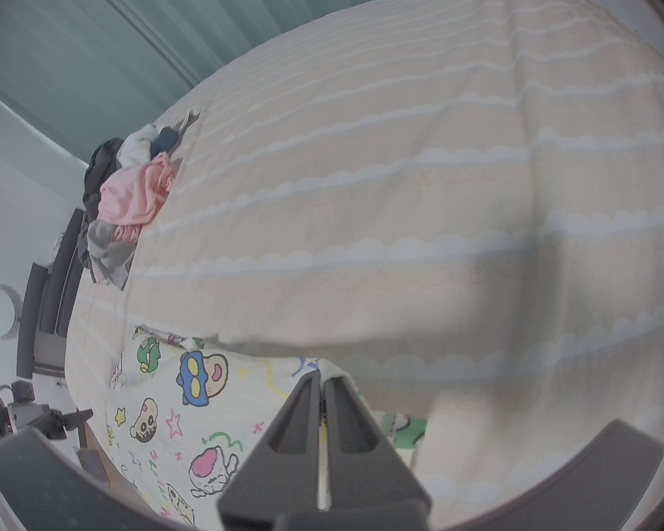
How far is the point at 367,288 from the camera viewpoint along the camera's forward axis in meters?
0.144

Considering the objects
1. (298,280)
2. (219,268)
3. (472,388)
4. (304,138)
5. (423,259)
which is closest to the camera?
(472,388)

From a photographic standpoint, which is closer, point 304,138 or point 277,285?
point 277,285

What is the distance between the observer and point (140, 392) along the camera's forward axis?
13.7cm

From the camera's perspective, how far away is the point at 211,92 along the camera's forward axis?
52.6 centimetres

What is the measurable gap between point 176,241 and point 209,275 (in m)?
0.113

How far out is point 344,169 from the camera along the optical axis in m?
0.185

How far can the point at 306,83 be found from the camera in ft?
0.924

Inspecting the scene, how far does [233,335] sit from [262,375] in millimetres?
88

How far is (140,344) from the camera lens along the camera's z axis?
17.9 centimetres

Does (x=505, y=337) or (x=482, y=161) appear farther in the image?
(x=482, y=161)

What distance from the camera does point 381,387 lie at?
120 millimetres

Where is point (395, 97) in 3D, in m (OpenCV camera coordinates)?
(0.075, -0.188, 0.196)

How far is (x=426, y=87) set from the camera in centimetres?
18.5

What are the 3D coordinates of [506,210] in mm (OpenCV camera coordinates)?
(124, -38, 124)

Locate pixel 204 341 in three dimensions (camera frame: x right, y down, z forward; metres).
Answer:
(-0.122, 0.074, 0.178)

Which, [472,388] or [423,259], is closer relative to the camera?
[472,388]

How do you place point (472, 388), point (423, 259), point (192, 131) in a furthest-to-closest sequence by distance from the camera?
1. point (192, 131)
2. point (423, 259)
3. point (472, 388)

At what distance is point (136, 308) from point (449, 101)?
19.42 inches

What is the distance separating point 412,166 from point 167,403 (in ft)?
0.903

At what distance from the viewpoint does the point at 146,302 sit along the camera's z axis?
0.240 meters

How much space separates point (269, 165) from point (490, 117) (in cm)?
23.8

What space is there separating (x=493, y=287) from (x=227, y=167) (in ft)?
1.089
